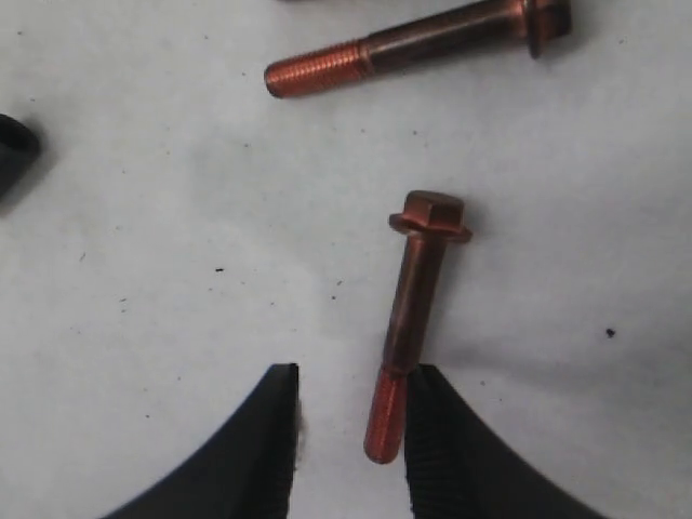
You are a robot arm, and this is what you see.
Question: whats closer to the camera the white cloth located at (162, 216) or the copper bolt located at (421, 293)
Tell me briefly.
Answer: The copper bolt, by the look of it.

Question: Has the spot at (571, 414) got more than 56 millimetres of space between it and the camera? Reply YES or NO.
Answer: YES

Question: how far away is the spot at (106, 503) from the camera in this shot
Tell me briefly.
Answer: Looks like 173 millimetres.

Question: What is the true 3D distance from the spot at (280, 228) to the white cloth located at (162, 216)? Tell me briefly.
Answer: My estimate is 37 millimetres.

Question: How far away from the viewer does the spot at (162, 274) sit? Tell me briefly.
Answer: The spot at (162, 274) sits about 158 millimetres away.

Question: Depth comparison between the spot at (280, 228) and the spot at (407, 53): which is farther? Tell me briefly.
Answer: The spot at (280, 228) is the more distant one.

